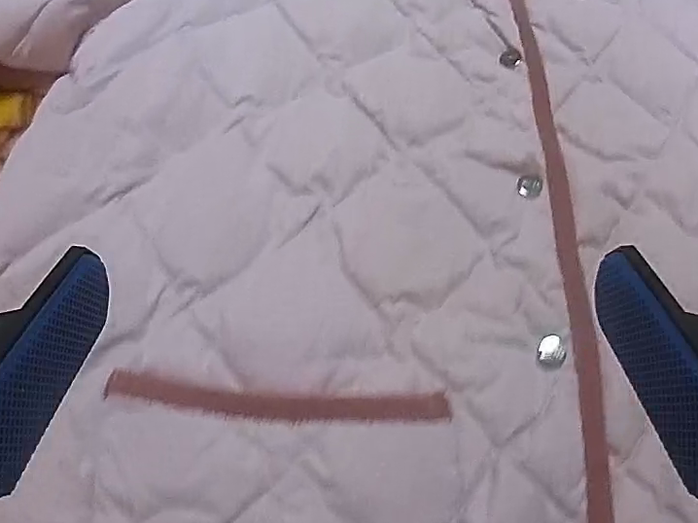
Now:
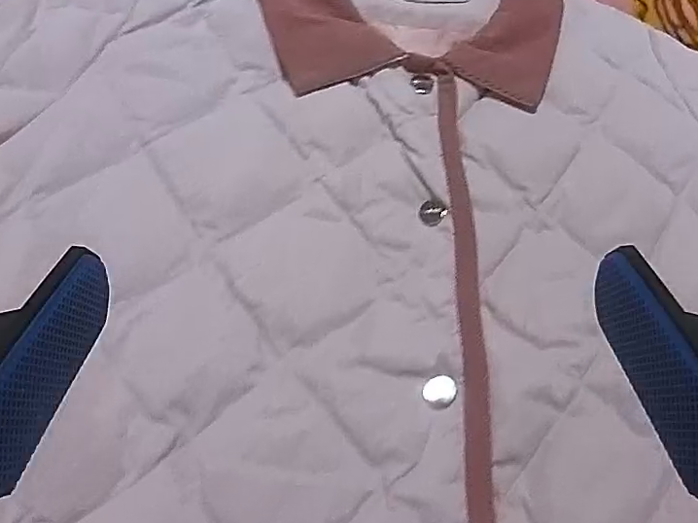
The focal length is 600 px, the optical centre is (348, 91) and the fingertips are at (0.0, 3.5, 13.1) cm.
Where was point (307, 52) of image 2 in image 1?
out of view
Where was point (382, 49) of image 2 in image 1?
out of view
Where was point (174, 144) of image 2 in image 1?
out of view
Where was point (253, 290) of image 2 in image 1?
[372, 101]
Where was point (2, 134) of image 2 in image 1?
out of view
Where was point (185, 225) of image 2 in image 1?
[311, 57]
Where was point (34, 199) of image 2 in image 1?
[182, 30]
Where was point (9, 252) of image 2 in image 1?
[161, 69]
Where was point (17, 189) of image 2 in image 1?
[167, 22]
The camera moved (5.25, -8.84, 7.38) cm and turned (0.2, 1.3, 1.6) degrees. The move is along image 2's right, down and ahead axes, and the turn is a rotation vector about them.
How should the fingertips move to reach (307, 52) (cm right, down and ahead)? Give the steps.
Same point in image 1: out of view, so can't triangulate
Depth by eye ≈ 37.3 cm
Right of the camera = (x - centre x) × depth / focal length = (307 - 348) × 37.3 / 600 = -2.5 cm
Down from the camera = (y - centre y) × depth / focal length = (52 - 91) × 37.3 / 600 = -2.4 cm
From the fingertips = (right, down, depth) - fingertips = (-2.5, -2.4, 37.3) - (0.0, 3.5, 13.1) = (-2.5, -5.9, 24.2) cm
Between the fingers? no
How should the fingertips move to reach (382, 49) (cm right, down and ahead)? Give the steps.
Same point in image 1: out of view, so can't triangulate
Depth by eye ≈ 38.3 cm
Right of the camera = (x - centre x) × depth / focal length = (382 - 348) × 38.3 / 600 = 2.2 cm
Down from the camera = (y - centre y) × depth / focal length = (49 - 91) × 38.3 / 600 = -2.7 cm
From the fingertips = (right, down, depth) - fingertips = (2.2, -2.7, 38.3) - (0.0, 3.5, 13.1) = (2.2, -6.2, 25.2) cm
Between the fingers? no
